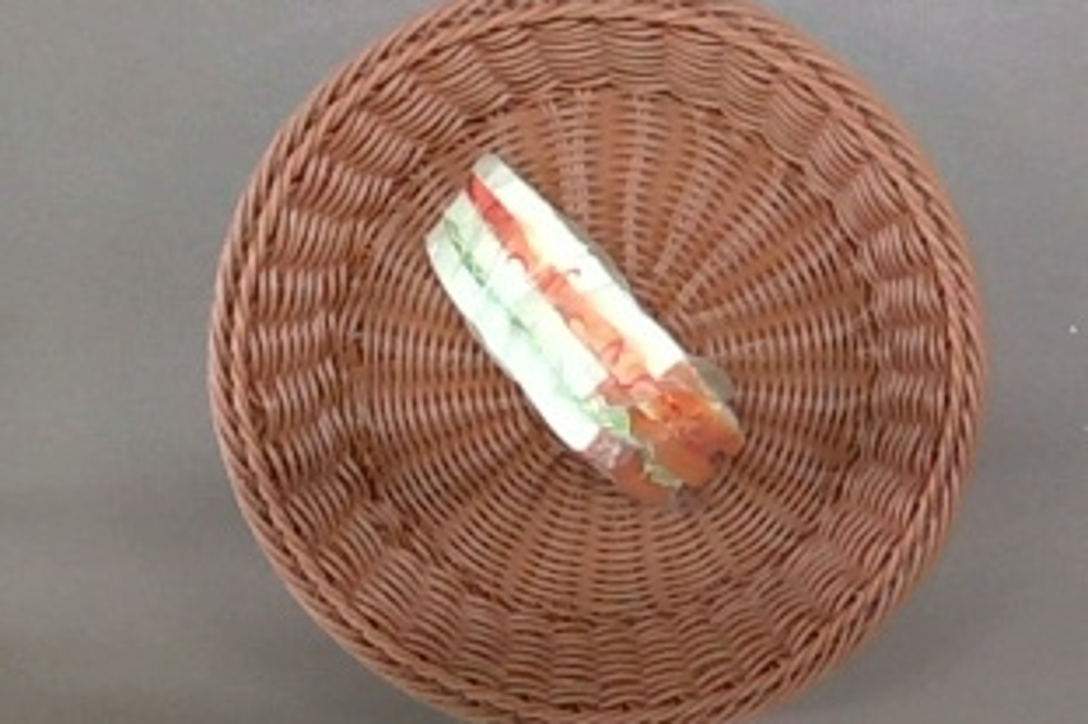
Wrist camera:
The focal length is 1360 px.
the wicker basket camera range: 54.0 cm
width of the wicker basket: 28.8 cm
